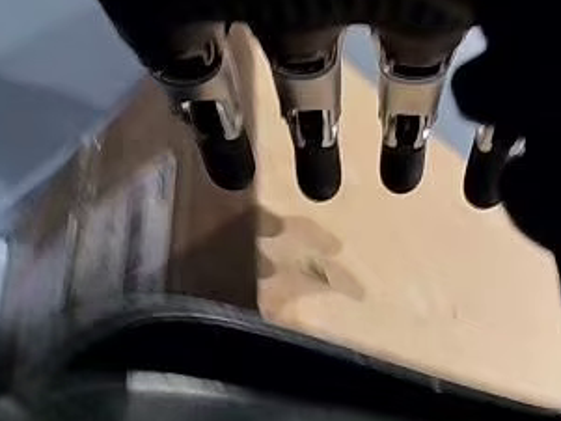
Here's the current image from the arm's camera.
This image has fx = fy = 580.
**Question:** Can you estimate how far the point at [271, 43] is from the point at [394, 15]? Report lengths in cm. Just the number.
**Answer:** 6.4

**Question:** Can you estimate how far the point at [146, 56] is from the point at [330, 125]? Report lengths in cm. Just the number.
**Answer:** 6.3

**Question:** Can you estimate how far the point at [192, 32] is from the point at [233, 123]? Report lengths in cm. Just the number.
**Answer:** 4.3

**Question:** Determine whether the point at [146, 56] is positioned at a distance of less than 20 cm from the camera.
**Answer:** yes

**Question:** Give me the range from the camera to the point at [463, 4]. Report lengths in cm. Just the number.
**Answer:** 6.4

